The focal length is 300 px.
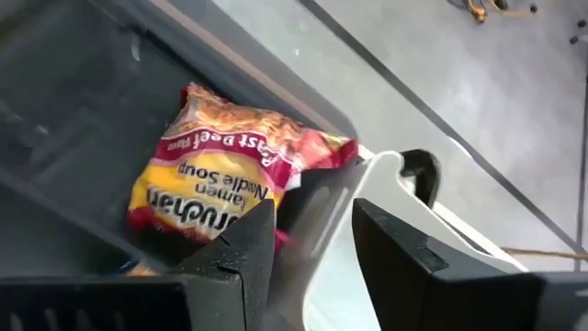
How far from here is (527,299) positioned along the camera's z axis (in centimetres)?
3.7

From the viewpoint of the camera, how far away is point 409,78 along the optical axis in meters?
1.66

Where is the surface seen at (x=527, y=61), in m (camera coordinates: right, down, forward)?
(1.839, -0.801, 2.310)

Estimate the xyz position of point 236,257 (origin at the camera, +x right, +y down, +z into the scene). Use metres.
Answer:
(-0.012, 0.020, 0.065)

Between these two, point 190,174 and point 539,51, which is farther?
point 539,51

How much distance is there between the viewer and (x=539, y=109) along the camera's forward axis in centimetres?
226.2

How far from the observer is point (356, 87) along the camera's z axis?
147.3cm

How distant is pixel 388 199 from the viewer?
0.842ft

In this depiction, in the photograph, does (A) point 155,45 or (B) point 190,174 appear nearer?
(B) point 190,174

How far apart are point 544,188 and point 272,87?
2.60 m

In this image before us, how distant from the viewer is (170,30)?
21.4 centimetres

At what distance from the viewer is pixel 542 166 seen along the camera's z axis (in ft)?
6.98

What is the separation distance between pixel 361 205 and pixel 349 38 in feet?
5.19

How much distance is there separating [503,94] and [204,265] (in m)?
2.55

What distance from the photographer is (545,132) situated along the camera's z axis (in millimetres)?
2235

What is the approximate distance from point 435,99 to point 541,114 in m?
1.20

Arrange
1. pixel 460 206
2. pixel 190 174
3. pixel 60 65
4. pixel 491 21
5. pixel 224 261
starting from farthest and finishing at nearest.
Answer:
pixel 491 21 > pixel 460 206 > pixel 60 65 > pixel 190 174 > pixel 224 261
